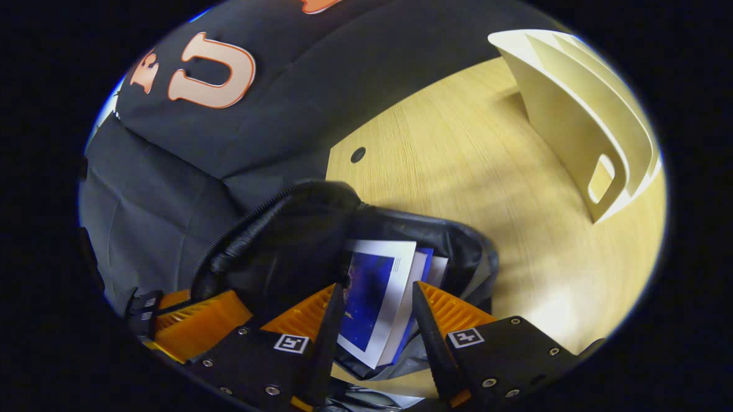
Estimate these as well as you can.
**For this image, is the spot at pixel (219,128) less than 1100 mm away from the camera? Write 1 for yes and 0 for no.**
1

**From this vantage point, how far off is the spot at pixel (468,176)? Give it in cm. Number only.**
29.0

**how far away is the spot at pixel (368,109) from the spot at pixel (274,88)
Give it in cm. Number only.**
29.6

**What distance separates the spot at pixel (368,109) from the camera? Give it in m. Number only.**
0.544

